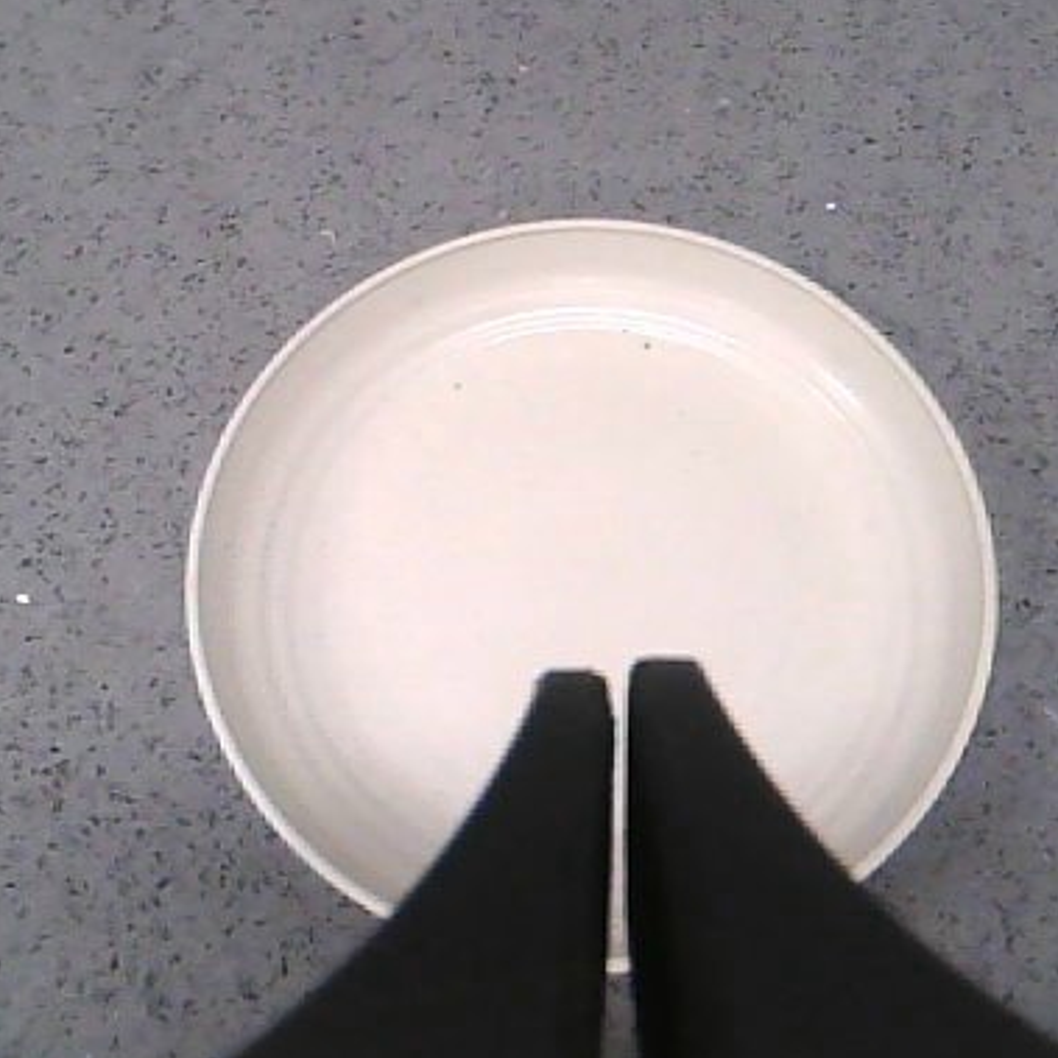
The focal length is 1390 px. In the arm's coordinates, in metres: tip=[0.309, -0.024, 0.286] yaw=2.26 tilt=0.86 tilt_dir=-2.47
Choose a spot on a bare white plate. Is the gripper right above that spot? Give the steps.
Bare white plate: at (562, 442)
Spot straight below the gripper: (570, 990)
Error right in the image ≈ -0.004 m
Error up in the image ≈ 0.134 m
Image right, in the arm's axes = (cos(yaw), sin(yaw)) = (cos(2.26), sin(2.26)) = (-0.636, 0.772)
Image up, in the arm's axes = (-sin(yaw), cos(yaw)) = (-0.772, -0.636)
Move = error right × image right + error up × image up = -0.004 × (-0.636, 0.772) + 0.134 × (-0.772, -0.636) = (-0.101, -0.088) m
New position = tip + move = (0.309, -0.024) + (-0.101, -0.088) = (0.208, -0.112) m
Length of the move = √((-0.101)² + (-0.088)²) = 0.134 m
Lined up (within 0.02 m)? 0.134 ≥ 0.02, so no
